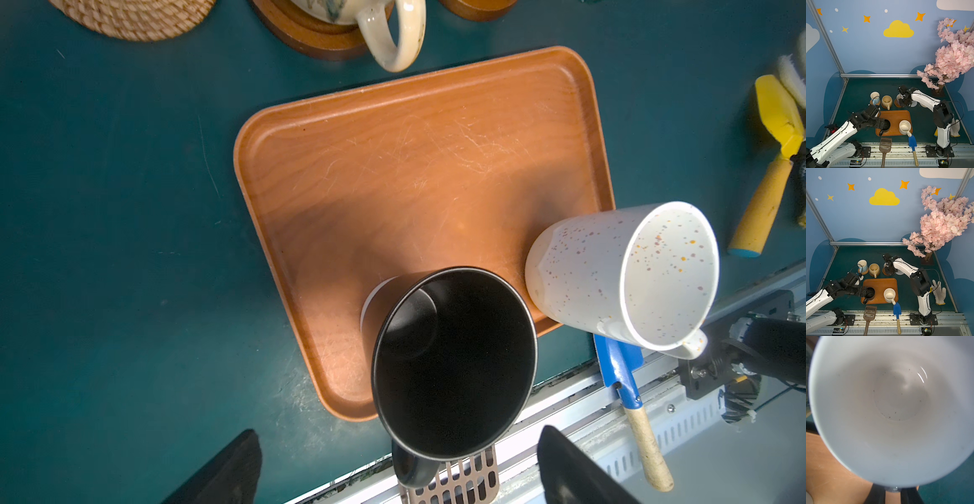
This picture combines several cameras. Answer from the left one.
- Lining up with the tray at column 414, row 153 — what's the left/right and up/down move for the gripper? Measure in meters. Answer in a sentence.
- Relative to where the gripper currently aims, the tray at column 414, row 153 lies 0.012 meters to the right and 0.058 meters up.
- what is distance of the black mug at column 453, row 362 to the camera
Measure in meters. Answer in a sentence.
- The estimated depth of the black mug at column 453, row 362 from the camera is 0.195 meters.
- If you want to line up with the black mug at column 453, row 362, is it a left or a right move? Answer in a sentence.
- To bring the tool in line with the black mug at column 453, row 362, nudge it right.
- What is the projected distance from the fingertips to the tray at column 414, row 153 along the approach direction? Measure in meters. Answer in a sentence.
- Depth-wise, along the approach, the tray at column 414, row 153 lies in front of the fingers by 0.175 meters.
